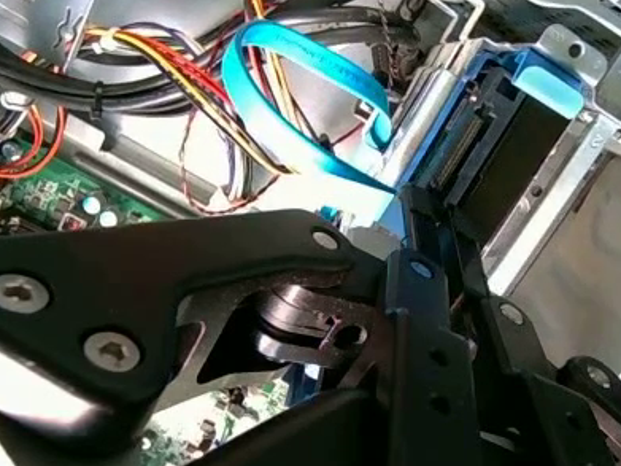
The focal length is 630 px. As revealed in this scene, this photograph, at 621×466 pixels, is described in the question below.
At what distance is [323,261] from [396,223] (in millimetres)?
50

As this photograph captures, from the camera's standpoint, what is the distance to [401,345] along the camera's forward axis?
9.2 cm

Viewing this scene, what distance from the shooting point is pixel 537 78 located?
5.51 inches

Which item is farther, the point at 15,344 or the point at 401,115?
the point at 401,115

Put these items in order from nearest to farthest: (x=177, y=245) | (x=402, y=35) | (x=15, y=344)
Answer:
(x=15, y=344) → (x=177, y=245) → (x=402, y=35)

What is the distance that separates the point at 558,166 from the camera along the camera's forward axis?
0.507 feet

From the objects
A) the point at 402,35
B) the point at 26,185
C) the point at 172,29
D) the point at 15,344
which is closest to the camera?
the point at 15,344

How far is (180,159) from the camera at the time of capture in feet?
1.030

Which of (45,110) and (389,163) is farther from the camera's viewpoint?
(45,110)

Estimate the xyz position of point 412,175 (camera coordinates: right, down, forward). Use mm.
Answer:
(26, -15, 162)

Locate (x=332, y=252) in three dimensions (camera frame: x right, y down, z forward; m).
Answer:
(0.004, 0.003, 0.113)

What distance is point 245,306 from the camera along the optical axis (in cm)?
10.8

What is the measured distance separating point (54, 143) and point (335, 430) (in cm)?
24.6

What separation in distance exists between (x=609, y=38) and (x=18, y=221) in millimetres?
270

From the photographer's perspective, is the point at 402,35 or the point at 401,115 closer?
the point at 401,115

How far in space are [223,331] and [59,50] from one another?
0.603 feet

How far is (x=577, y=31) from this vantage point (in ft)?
0.495

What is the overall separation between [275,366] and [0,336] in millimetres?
53

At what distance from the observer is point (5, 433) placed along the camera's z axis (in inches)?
2.81

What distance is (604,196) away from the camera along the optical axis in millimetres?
263

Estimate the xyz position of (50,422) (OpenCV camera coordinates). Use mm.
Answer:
(-28, 21, 71)

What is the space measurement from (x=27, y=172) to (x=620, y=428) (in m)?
0.263

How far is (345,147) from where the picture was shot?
30.4cm
